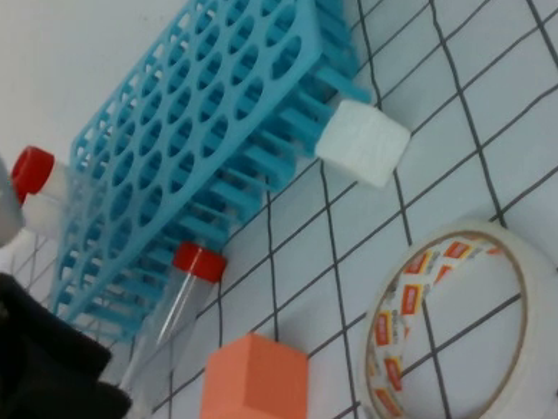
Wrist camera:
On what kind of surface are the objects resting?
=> A white surface with dark grid lines
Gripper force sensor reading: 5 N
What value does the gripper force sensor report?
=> The gripper force sensor reports 5 N.
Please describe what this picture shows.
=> The picture shows a blue rack with round holes, clear tubes with red caps, a white block, an orange block and a roll of tape on a white surface with a dark grid.
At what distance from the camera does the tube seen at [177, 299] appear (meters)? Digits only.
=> 0.49
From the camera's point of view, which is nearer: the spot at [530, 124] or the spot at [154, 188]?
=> spot at [530, 124]
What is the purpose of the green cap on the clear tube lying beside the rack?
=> The cap on that clear tube is red, not green.
